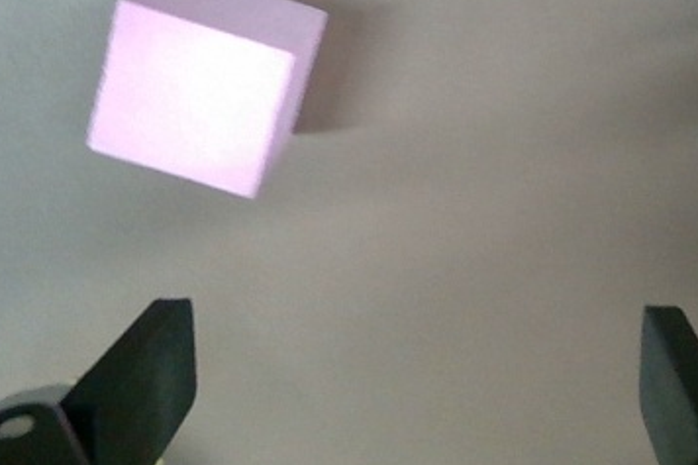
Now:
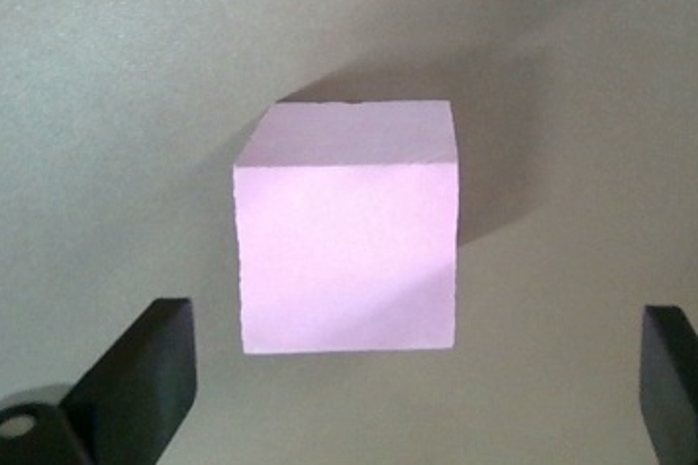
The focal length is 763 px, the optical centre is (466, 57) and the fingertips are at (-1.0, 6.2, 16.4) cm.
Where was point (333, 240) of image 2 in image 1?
[181, 82]
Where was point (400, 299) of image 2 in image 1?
[222, 146]
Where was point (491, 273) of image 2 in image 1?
[319, 163]
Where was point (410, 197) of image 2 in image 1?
[252, 69]
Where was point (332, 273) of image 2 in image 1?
[173, 108]
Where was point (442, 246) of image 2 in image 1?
[265, 115]
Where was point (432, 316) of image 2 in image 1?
[242, 168]
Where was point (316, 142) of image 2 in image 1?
[197, 3]
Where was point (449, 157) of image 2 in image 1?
[291, 49]
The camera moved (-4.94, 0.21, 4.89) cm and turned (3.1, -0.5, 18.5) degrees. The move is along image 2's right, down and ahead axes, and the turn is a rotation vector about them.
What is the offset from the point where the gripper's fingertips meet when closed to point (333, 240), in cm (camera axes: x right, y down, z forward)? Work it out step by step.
Same point in image 1: (181, 82)
Lens distortion: small
With the camera's turn undone = (181, 82) rotated by (-3.1, 0.5, -18.5) degrees = (216, 211)
Disparity in x = 216 − 333 = -117 px
Pixels from centre = 216 − 466 = -250 px
Depth = (focal length × move right − pixels from centre × move ahead) / disparity = (763 × (-4.94) − (-250) × 4.89) / (-117) = (-3769.22 − (-1222.5)) / (-117) = -2546.72 / (-117) = 21.8 cm
Right of the camera = (x − centre x) × depth / focal length = (333 − 466) × 21.8 / 763 = -3.8 cm
Down from the camera = (y − centre y) × depth / focal length = (240 − 57) × 21.8 / 763 = 5.2 cm
Offset = (right, down, depth) − fingertips = (-3.8, 5.2, 21.8) − (-1.0, 6.2, 16.4) = (-2.8, -1.0, 5.4) cm
If I closed now, would that point be between the fingertips? no
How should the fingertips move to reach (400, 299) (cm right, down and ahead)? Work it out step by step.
Same point in image 1: (222, 146)
Lens distortion: small
With the camera's turn undone = (222, 146) rotated by (-3.1, 0.5, -18.5) degrees = (274, 260)
Disparity in x = 274 − 400 = -126 px
Pixels from centre = 274 − 466 = -192 px
Depth = (focal length × move right − pixels from centre × move ahead) / disparity = (763 × (-4.94) − (-192) × 4.89) / (-126) = (-3769.22 − (-938.88)) / (-126) = -2830.34 / (-126) = 22.5 cm
Right of the camera = (x − centre x) × depth / focal length = (400 − 466) × 22.5 / 763 = -1.9 cm
Down from the camera = (y − centre y) × depth / focal length = (299 − 57) × 22.5 / 763 = 7.1 cm
Offset = (right, down, depth) − fingertips = (-1.9, 7.1, 22.5) − (-1.0, 6.2, 16.4) = (-0.9, 0.9, 6.1) cm
If I closed now, would that point be between the fingertips? no
